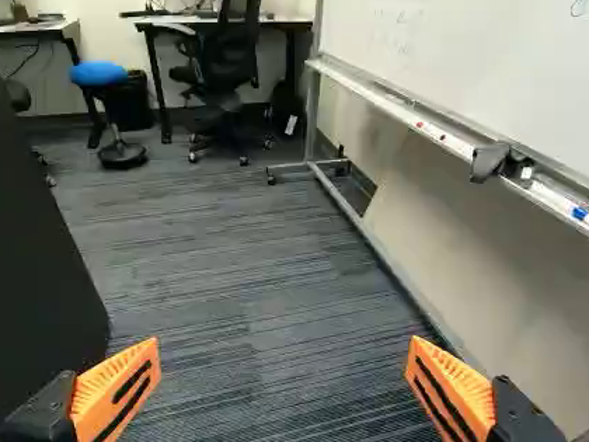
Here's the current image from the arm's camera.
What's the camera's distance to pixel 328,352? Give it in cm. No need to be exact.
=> 114
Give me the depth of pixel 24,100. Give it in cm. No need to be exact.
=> 182
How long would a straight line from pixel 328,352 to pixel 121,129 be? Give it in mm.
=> 2685
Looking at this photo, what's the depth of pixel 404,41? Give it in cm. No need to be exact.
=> 118
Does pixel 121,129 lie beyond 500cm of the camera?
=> no
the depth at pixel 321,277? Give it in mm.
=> 1478
